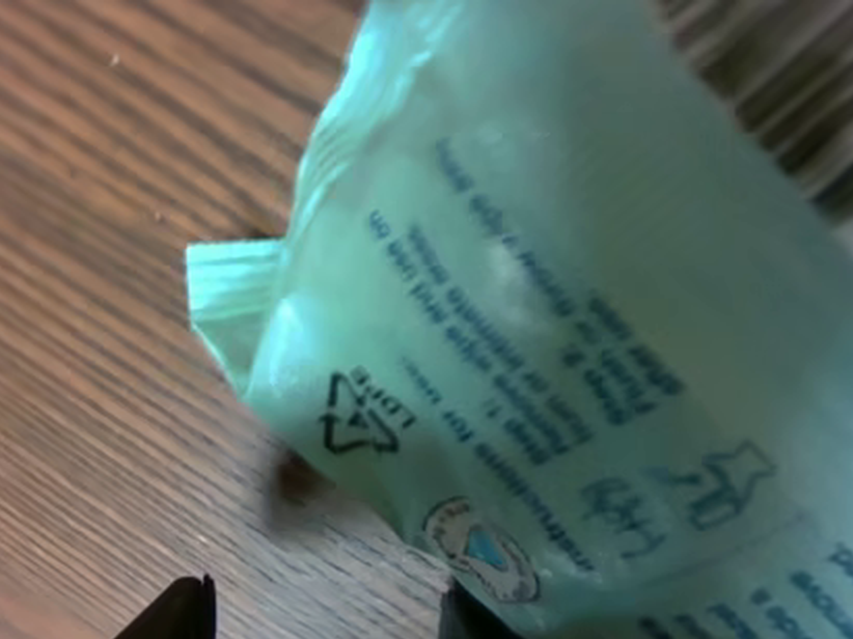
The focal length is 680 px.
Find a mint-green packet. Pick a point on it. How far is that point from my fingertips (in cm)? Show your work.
Where the fingertips would meet: at (328, 617), depth ≈ 9.5 cm
Mint-green packet: at (559, 332), depth ≈ 6.1 cm
Forward = object depth - fingertip depth = 6.1 - 9.5 = -3.4 cm
Right of the fingertips ≈ 2.1 cm
Down from the fingertips ≈ -3.8 cm
Distance = √(forward² + right² + down²) = √((-3.4)² + 2.1² + (-3.8)²) = 5.5 cm
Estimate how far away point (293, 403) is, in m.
0.077
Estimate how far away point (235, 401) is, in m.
0.095
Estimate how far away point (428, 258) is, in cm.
6.4
